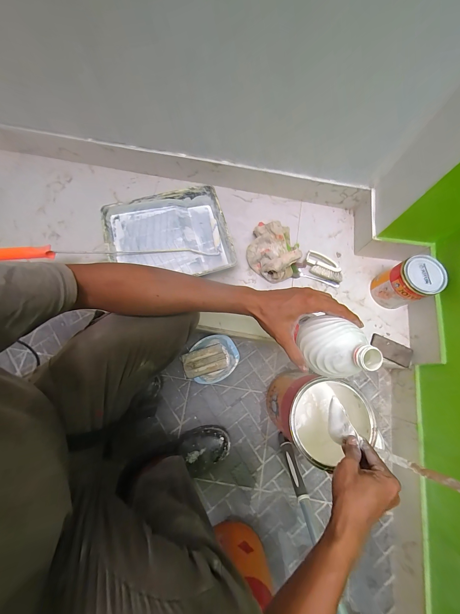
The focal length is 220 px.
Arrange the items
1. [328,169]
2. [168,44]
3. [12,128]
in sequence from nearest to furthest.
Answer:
[168,44]
[328,169]
[12,128]

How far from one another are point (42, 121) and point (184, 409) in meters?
0.96

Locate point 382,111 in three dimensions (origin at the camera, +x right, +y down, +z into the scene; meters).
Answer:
(0.344, -0.438, 0.503)

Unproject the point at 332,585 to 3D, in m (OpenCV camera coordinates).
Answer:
(0.116, 0.316, 0.254)

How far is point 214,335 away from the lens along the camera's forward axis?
666 mm

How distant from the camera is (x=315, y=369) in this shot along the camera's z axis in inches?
13.07

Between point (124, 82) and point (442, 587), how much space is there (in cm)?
126.8

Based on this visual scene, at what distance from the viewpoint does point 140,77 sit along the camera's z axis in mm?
444

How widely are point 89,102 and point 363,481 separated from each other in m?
1.00

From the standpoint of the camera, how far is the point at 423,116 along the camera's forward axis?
0.51m

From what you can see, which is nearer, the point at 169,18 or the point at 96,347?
the point at 169,18

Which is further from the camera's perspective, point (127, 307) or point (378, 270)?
point (378, 270)

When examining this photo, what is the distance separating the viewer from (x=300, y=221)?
73.1 centimetres

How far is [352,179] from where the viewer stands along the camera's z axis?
2.157ft

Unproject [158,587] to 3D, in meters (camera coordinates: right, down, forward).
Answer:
(-0.070, 0.272, 0.217)

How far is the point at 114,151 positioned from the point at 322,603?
3.480ft

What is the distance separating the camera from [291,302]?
1.090ft

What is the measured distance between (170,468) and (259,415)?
29.1cm

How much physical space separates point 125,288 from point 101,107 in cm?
58.3

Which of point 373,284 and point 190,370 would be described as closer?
point 190,370

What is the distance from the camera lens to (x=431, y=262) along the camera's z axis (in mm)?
561

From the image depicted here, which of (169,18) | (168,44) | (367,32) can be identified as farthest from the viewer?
(367,32)

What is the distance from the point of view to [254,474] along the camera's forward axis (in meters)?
0.62
